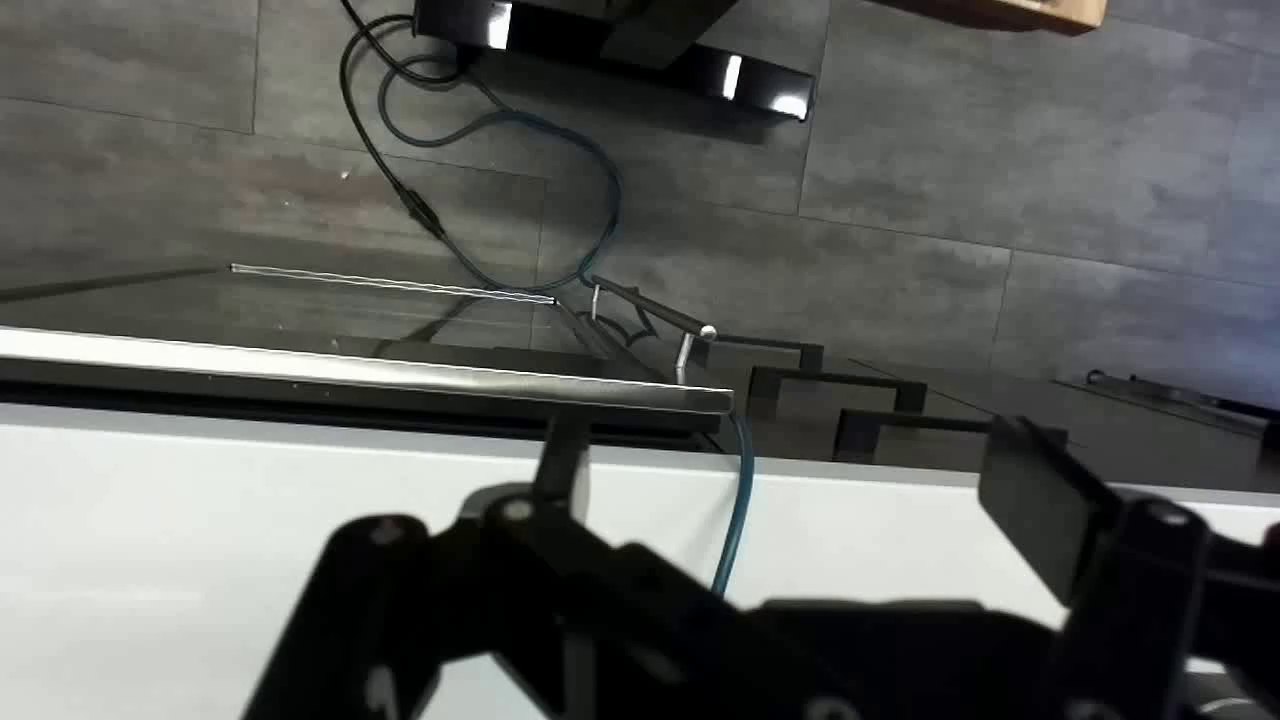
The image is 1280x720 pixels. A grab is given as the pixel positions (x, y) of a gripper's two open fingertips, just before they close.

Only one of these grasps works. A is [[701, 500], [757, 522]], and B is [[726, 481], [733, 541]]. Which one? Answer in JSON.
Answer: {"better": "A", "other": "slips"}

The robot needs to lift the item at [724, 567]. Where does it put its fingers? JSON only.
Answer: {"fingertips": [[709, 503], [749, 520]]}

